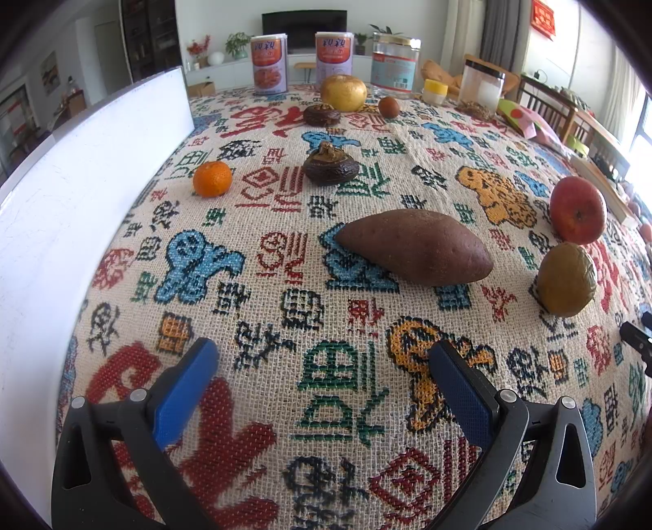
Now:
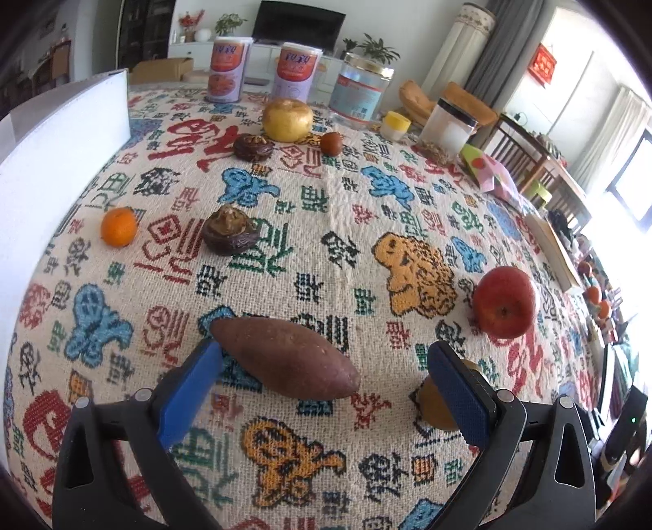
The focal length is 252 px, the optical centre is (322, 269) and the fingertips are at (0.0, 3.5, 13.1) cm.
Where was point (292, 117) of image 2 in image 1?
[349, 87]
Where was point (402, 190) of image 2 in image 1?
[461, 138]
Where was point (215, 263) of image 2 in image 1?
[322, 193]
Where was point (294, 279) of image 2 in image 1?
[399, 199]
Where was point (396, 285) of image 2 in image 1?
[485, 202]
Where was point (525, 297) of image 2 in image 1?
[593, 199]
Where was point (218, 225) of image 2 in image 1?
[322, 156]
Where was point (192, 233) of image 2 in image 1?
[290, 177]
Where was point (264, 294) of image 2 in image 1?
[378, 211]
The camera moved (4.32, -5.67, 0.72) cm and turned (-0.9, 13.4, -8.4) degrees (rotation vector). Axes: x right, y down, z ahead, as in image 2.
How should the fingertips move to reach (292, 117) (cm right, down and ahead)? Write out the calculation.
Same point in image 1: (349, 87)
Lens distortion: too large to triangulate
Estimated depth ≈ 25.5 cm
Right of the camera ≈ -3.6 cm
Down from the camera ≈ -17.9 cm
Offset = (right, down, depth) - fingertips = (-3.6, -17.9, 25.5) - (0.0, 3.5, 13.1) = (-3.6, -21.4, 12.4) cm
If I closed now, would that point be between the fingertips? no
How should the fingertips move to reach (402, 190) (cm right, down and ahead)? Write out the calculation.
Same point in image 1: (461, 138)
Lens distortion: too large to triangulate
Estimated depth ≈ 30.2 cm
Right of the camera ≈ 10.3 cm
Down from the camera ≈ -10.2 cm
Offset = (right, down, depth) - fingertips = (10.3, -10.2, 30.2) - (0.0, 3.5, 13.1) = (10.3, -13.7, 17.1) cm
If I closed now, would that point be between the fingertips? no
